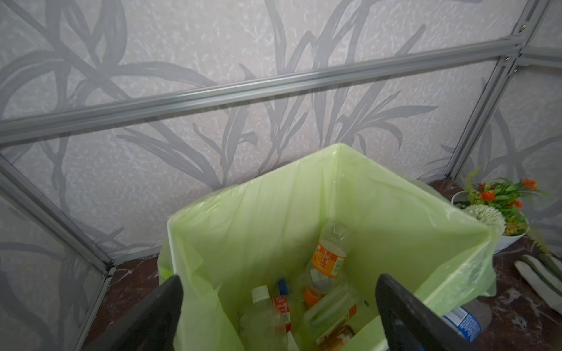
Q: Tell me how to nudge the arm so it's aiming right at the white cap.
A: left by 32 millimeters / down by 249 millimeters
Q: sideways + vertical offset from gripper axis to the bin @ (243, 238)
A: left by 54 millimeters / down by 132 millimeters
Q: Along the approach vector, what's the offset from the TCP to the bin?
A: about 172 millimeters
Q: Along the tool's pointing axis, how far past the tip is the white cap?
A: about 167 millimeters
